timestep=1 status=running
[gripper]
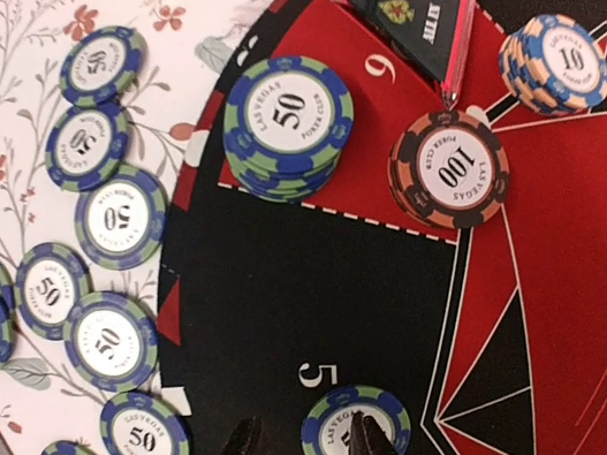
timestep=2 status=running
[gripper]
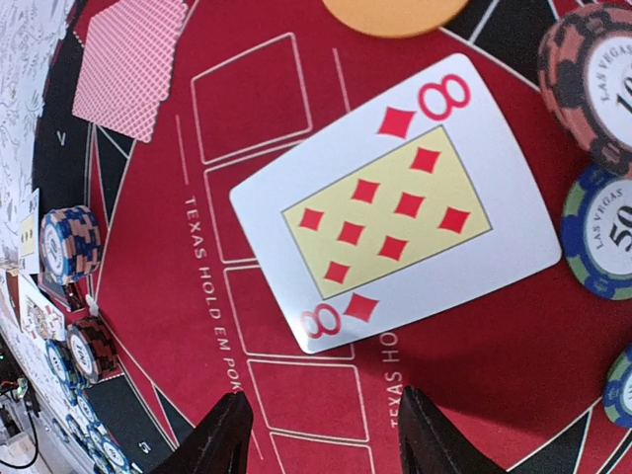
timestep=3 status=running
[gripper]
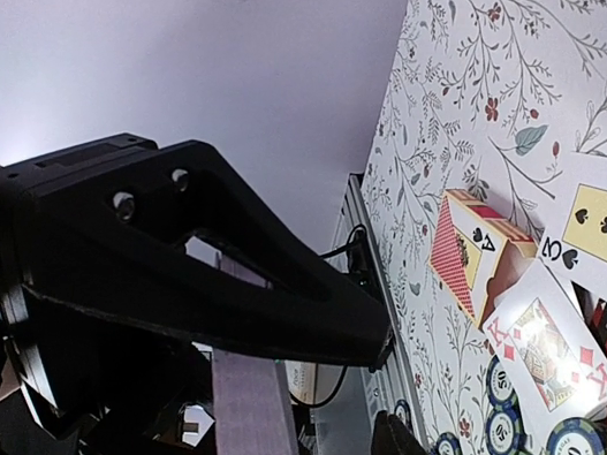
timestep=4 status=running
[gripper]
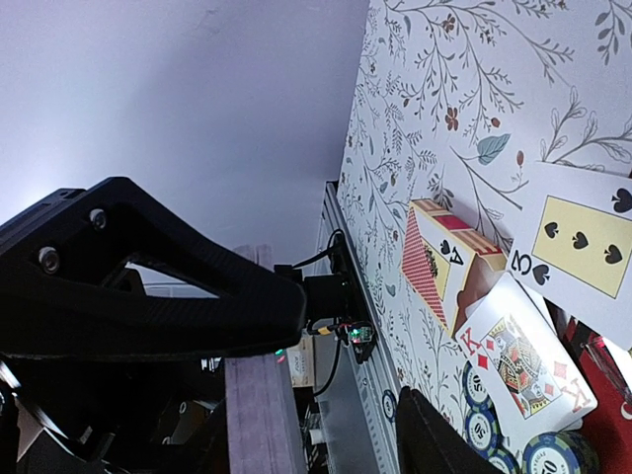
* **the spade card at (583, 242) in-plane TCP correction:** right 0.114 metres; up 0.035 metres
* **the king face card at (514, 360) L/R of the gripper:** right
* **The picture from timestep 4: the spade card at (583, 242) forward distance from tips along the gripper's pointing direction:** 0.040 metres
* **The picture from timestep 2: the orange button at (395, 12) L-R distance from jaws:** right 0.021 metres
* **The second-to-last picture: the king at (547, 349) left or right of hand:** right
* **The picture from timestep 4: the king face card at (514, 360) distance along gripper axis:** 0.047 metres
